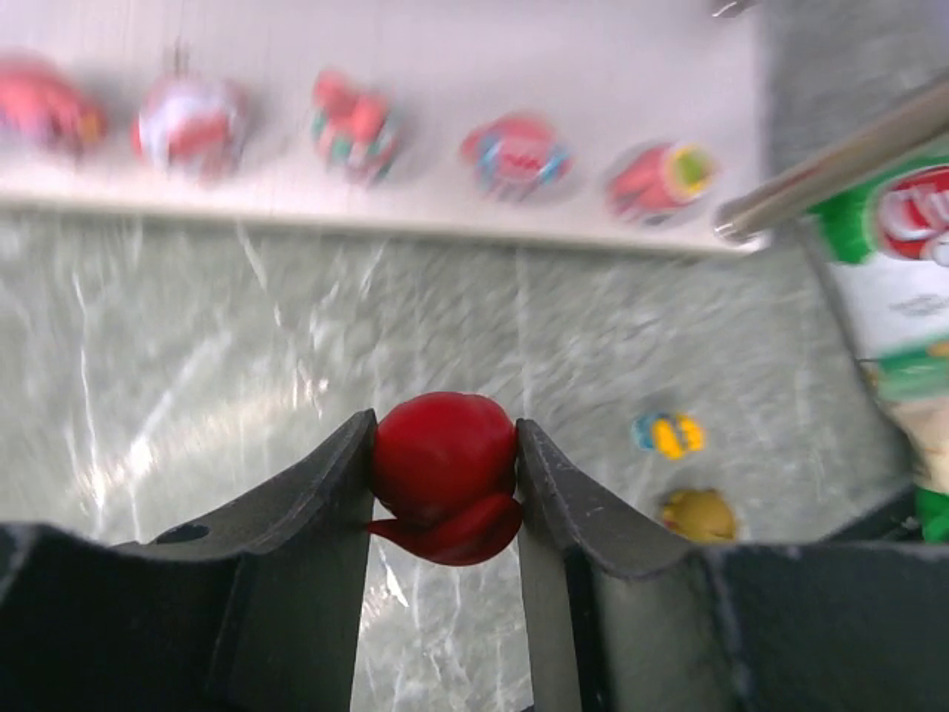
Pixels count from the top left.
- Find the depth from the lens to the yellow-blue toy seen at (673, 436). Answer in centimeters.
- About 37.7 cm.
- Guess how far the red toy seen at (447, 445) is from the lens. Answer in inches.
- That's 4.7 in.
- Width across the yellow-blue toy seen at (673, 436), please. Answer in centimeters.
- The yellow-blue toy seen at (673, 436): about 2.9 cm.
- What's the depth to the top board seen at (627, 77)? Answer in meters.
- The camera is 0.377 m from the top board seen at (627, 77).
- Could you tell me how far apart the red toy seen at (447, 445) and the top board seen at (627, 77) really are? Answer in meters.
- About 0.344 m, straight-line.
